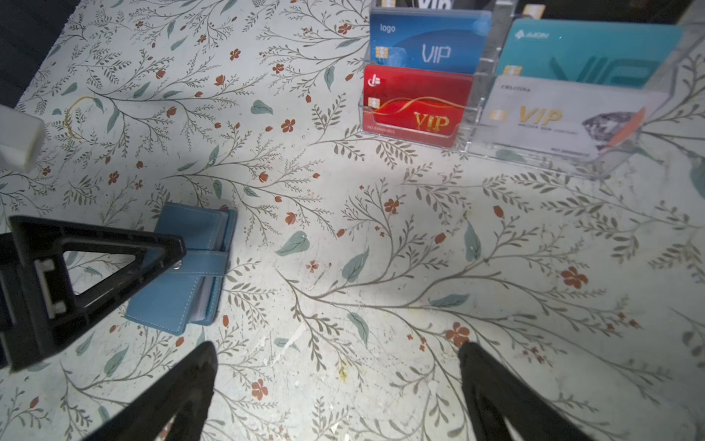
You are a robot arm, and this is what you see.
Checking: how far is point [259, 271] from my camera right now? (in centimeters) about 23.2cm
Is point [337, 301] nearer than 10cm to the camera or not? no
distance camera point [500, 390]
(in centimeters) about 7.4cm
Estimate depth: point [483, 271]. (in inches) about 7.5in
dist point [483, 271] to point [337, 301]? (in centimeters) about 11.8cm
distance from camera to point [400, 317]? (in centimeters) about 19.5cm
